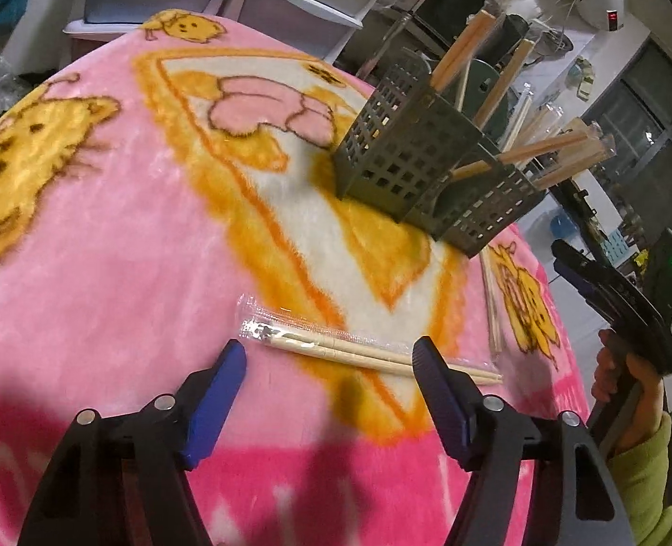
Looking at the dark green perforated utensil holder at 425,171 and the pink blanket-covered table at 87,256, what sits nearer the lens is the pink blanket-covered table.
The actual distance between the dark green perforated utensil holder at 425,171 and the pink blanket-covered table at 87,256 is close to 8.9 in.
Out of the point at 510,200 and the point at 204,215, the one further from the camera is the point at 510,200.
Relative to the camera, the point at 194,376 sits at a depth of 3.3 in.
